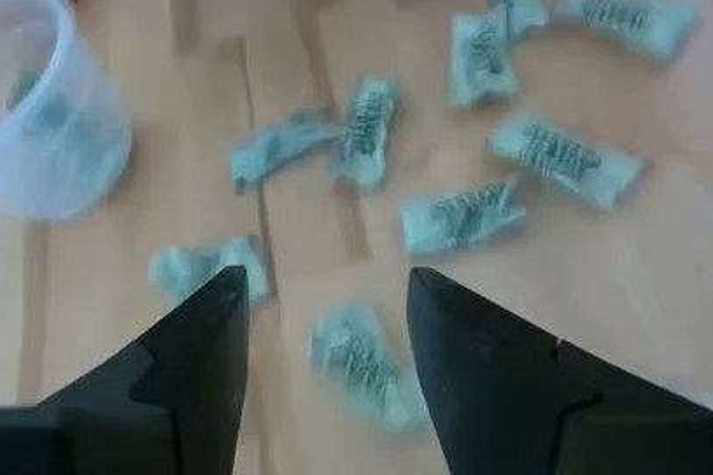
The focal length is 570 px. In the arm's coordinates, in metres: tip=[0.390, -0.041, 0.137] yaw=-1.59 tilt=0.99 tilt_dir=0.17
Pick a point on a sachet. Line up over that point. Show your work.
Sachet: pixel (360, 368)
Where the gripper would land: (399, 431)
Offset right in the image ~ -0.012 m
Offset up in the image ~ 0.024 m
Image right, in the arm's axes = (cos(yaw), sin(yaw)) = (cos(-1.59), sin(-1.59)) = (-0.019, -1.000)
Image up, in the arm's axes = (-sin(yaw), cos(yaw)) = (1.000, -0.019)
Move = offset right * image right + offset up * image up = -0.012 * (-0.019, -1.000) + 0.024 * (1.000, -0.019) = (0.024, 0.012) m
Goal = tip + move = (0.390, -0.041) + (0.024, 0.012) = (0.414, -0.029) m
Distance to move = sqrt(0.024**2 + 0.012**2) = 0.027 m
Already lined up (within 0.02 m)? 0.027 >= 0.02, so no
